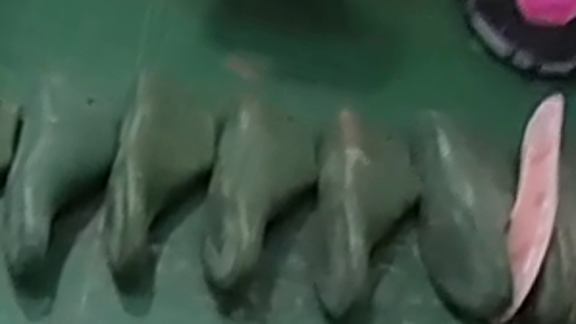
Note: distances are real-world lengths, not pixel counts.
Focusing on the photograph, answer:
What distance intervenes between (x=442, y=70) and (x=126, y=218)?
0.367 m

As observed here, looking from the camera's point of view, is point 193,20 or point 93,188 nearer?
point 93,188

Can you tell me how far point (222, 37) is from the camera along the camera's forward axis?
106.2cm

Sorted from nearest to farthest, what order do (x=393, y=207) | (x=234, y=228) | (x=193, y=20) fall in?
1. (x=234, y=228)
2. (x=393, y=207)
3. (x=193, y=20)

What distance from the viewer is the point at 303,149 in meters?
0.941

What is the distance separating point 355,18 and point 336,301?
351mm

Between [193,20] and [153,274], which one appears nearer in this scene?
[153,274]

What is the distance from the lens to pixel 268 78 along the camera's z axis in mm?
1035

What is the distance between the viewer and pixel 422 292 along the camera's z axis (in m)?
0.910

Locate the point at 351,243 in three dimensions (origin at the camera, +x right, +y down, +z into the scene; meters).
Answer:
(0.048, 0.062, 0.851)

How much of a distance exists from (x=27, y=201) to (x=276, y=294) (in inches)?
8.24

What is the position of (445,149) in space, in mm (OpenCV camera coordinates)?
(132, -11, 946)

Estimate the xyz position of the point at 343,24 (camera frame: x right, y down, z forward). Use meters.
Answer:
(0.054, -0.134, 1.090)

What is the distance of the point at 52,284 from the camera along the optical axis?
0.868 metres

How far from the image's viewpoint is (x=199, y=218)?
0.903 meters

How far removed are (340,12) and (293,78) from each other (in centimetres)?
9.5

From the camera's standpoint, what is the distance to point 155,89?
98.9 cm

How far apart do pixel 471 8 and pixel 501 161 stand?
0.197m

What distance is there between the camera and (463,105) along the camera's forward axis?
102.7 centimetres

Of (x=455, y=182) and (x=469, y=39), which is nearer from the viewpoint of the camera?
(x=455, y=182)

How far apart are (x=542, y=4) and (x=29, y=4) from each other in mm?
500

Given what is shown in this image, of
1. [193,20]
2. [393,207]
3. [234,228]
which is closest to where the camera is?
[234,228]

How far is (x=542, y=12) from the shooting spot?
1.083 m
